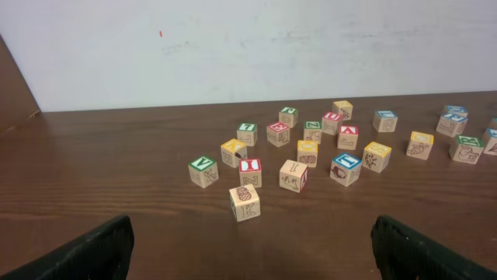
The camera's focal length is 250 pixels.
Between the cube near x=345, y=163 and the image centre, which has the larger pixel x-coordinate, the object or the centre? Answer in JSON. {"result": "the object"}
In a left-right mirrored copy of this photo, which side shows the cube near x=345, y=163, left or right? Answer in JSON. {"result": "left"}
